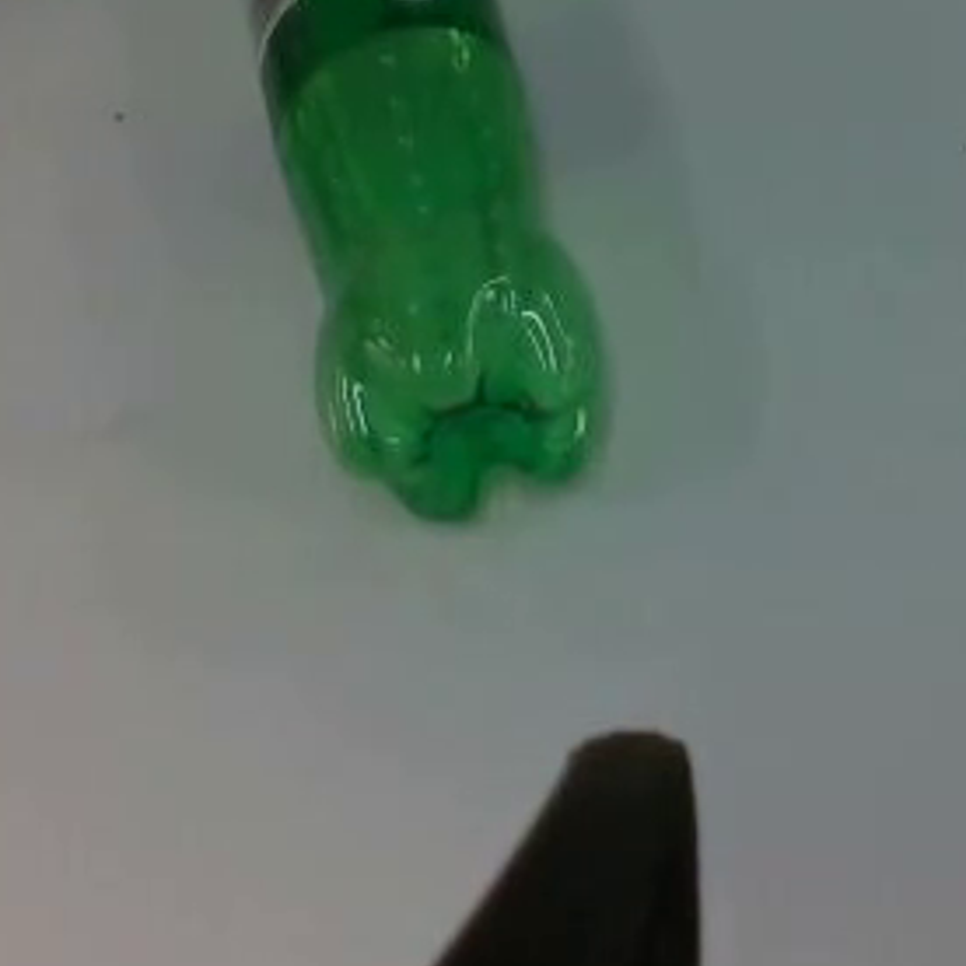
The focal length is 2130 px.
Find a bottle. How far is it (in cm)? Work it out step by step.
Position in the image: (460, 358)
Opposite edges: (277, 146), (522, 101)
Apparent size = √((522 - 277)² + (146 - 101)²) = 249 px
True size ≈ 5.5 cm
Depth = focal length · true size / apparent size = 2130 · 5.5 / 249 = 47.0 cm
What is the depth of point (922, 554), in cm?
45.4
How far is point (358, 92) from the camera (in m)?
0.467
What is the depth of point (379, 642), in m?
0.446
